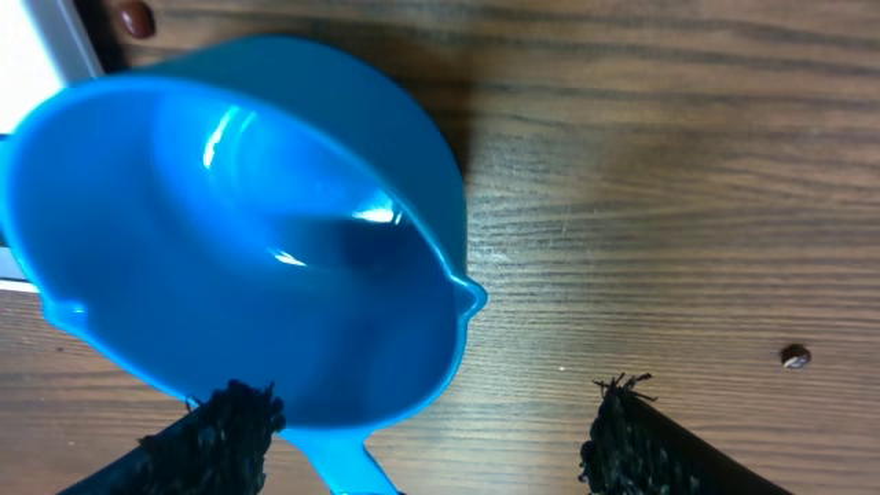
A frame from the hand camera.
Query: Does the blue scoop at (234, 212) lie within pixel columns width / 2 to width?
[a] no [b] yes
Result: [a] no
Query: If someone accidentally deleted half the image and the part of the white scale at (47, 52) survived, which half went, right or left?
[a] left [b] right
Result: [b] right
